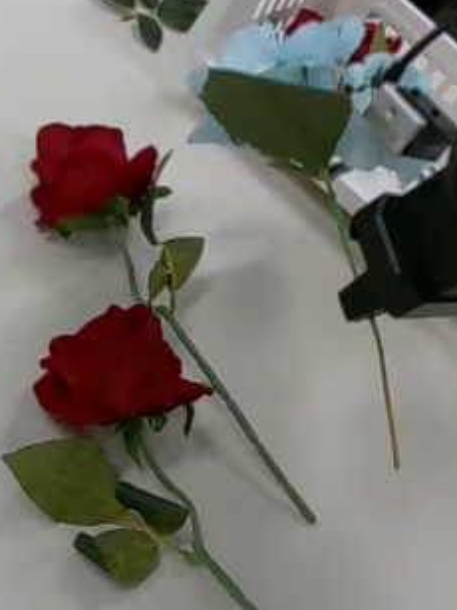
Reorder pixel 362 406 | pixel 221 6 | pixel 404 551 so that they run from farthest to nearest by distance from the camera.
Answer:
pixel 221 6
pixel 362 406
pixel 404 551

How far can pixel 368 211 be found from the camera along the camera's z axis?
41.0cm

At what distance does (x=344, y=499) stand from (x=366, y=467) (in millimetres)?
37

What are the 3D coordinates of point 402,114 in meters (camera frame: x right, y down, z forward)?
(0.098, -0.108, 0.431)

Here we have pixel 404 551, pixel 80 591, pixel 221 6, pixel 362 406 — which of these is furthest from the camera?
pixel 221 6

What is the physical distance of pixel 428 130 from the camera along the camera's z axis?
430 millimetres

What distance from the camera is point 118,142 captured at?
1.790ft

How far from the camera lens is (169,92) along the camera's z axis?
720 mm

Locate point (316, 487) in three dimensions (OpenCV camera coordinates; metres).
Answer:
(0.060, 0.122, 0.524)

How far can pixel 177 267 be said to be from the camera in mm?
536

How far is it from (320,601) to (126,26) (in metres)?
0.55

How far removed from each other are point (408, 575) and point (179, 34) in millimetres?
556

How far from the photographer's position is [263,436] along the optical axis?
1.740ft

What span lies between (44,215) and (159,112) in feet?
0.66

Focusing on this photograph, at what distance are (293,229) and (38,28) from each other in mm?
283

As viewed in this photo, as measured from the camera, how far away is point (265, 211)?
0.68m

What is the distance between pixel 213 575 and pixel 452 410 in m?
0.28

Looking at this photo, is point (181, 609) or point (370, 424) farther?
point (370, 424)

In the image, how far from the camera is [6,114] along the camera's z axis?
0.60 m

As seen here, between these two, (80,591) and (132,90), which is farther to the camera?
(132,90)

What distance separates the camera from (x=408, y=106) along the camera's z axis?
16.92 inches

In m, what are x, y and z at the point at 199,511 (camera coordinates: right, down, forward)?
(-0.017, 0.123, 0.472)

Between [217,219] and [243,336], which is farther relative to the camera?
[217,219]
